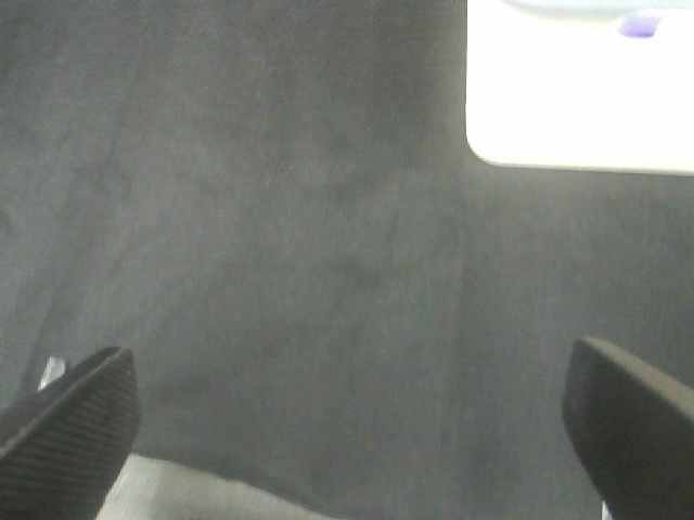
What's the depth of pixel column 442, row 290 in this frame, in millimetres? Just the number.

426

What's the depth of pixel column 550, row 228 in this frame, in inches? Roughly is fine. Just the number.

17

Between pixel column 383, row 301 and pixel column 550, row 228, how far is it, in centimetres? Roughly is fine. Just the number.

15

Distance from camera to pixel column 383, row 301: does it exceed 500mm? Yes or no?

no

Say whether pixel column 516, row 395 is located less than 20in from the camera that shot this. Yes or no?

yes

